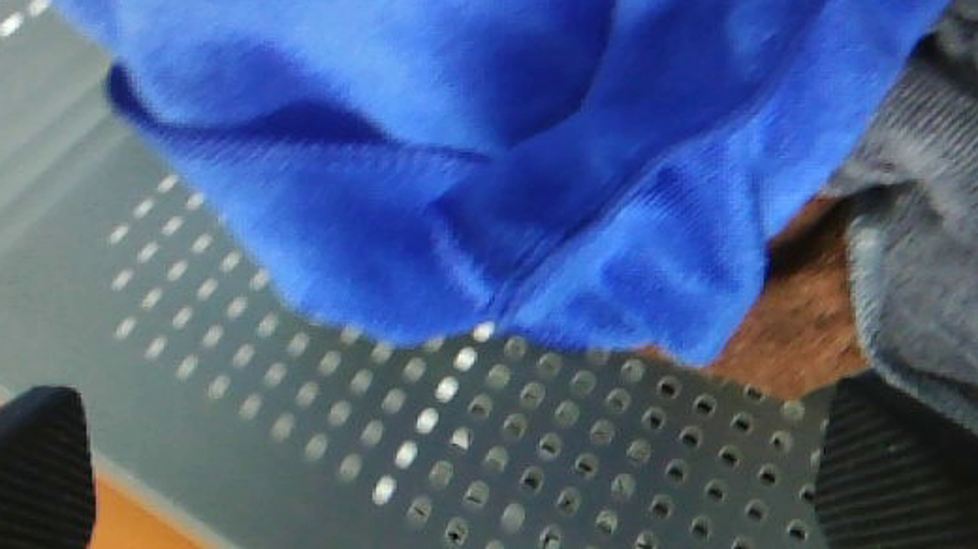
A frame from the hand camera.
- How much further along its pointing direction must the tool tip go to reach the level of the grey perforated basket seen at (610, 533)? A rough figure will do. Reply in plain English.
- About 83 mm, forward only.
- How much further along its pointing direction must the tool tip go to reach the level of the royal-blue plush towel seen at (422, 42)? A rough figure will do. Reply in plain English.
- About 99 mm, forward only.
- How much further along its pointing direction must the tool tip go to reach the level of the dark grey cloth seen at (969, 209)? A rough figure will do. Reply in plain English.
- About 63 mm, forward only.
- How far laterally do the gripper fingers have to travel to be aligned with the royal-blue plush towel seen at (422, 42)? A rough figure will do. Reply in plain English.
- Approximately 6 mm to the left.
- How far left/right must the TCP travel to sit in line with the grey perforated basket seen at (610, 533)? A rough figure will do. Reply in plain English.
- 39 mm to the right or so.
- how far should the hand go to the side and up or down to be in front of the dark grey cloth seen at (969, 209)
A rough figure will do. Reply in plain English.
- Move the gripper 98 mm to the right and 9 mm up.
